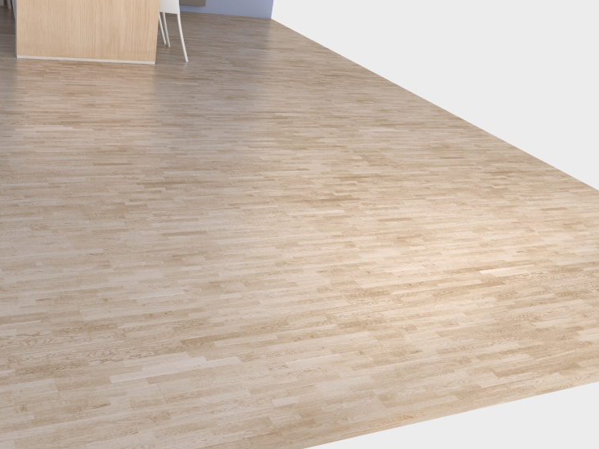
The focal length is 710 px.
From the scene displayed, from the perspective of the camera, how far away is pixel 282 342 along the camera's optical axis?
2395 millimetres

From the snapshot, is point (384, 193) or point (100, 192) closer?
point (100, 192)

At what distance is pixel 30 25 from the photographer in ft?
16.3

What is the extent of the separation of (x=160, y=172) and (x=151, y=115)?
92cm

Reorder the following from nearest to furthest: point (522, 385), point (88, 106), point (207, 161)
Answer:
1. point (522, 385)
2. point (207, 161)
3. point (88, 106)

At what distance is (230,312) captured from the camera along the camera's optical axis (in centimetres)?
251

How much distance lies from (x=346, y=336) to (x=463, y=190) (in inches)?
71.5

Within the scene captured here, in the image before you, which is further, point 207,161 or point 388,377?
point 207,161

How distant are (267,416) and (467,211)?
206 centimetres

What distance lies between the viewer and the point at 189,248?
2882 mm

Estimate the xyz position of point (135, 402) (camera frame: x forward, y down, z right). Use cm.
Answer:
(201, 50, -46)

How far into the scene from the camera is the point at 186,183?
3484 mm

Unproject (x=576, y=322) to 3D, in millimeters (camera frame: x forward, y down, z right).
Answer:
(2862, 388, 1103)

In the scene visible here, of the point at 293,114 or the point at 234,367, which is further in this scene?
the point at 293,114

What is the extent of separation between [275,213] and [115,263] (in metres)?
0.90

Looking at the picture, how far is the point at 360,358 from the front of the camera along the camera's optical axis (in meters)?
2.39

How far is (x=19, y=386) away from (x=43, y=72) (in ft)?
10.9

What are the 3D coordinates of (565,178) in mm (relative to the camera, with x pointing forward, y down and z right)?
(4549, -291, 1684)

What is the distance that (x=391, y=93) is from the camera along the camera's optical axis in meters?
5.86

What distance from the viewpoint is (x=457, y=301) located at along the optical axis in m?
2.85

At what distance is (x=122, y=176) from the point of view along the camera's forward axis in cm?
344

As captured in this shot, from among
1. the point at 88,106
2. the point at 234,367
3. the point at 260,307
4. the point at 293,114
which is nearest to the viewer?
the point at 234,367

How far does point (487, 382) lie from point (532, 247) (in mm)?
1268
